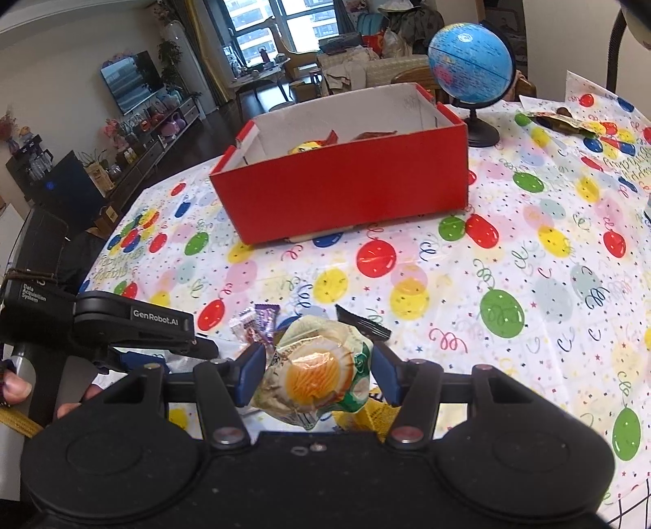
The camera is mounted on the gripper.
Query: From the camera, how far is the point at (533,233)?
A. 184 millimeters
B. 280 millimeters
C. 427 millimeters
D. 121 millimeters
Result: B. 280 millimeters
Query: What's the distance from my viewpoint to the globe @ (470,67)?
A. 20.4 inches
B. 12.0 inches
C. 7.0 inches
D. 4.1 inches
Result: B. 12.0 inches
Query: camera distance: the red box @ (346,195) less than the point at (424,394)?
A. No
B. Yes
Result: A. No
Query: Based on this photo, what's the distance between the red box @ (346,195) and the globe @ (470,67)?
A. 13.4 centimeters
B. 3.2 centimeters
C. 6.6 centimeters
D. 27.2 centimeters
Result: D. 27.2 centimeters
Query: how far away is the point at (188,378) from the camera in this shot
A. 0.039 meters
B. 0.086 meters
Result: B. 0.086 meters
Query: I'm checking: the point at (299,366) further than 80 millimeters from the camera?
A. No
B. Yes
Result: B. Yes
